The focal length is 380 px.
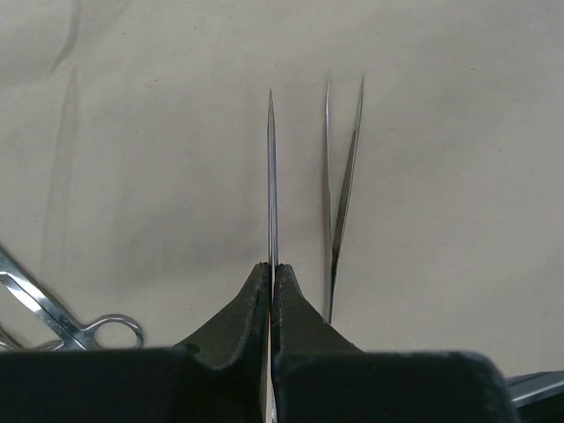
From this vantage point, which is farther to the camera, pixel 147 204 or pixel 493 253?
pixel 493 253

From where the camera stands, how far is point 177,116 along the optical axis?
0.526ft

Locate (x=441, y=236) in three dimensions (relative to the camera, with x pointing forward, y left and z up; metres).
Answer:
(0.199, -0.086, -0.014)

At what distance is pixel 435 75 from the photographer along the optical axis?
0.17m

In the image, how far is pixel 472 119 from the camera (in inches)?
6.95

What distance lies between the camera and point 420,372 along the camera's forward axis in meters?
0.03

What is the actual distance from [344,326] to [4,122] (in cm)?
18.9

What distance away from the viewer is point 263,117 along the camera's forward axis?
0.540ft

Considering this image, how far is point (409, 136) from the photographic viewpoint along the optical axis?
0.18m

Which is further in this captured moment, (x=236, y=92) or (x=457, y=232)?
(x=457, y=232)

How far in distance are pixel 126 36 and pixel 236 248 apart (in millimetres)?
103

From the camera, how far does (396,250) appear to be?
7.84 inches

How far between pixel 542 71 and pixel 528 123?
25 mm

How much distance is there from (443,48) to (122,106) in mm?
140

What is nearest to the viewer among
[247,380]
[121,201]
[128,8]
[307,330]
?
[247,380]

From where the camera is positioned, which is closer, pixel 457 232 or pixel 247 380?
pixel 247 380

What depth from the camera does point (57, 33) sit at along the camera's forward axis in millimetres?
143

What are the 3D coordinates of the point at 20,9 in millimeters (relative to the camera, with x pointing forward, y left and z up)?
(139, 96, 74)

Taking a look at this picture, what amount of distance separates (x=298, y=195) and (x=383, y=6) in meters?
0.09

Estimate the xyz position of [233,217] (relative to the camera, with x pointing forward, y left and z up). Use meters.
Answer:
(0.181, 0.023, -0.003)

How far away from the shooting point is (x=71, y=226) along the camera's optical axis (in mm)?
174

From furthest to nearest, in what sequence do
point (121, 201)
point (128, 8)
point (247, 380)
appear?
point (121, 201), point (128, 8), point (247, 380)

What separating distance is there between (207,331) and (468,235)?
0.547 ft
